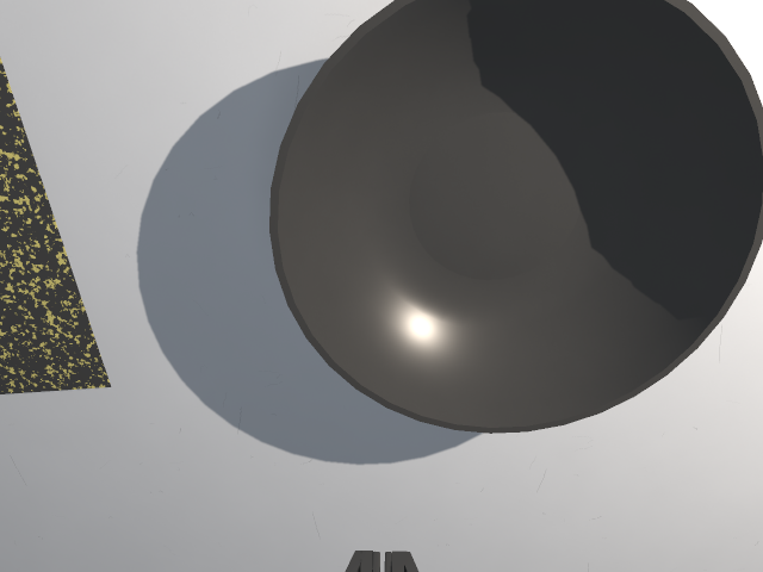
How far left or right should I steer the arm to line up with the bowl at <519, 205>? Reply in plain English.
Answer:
To be in line with the bowl, the fingertips should slide 5.6 cm right.
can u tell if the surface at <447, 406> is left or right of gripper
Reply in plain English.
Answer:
To grasp the surface at <447, 406>, the jaws have to slide right.
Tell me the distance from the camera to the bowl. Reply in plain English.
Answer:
From the lens, the bowl is about 25.0 cm away.
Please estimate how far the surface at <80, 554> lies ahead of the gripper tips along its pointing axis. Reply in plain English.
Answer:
Projected onto the approach axis, the distance from the fingertips to the surface at <80, 554> comes to 16.2 cm.
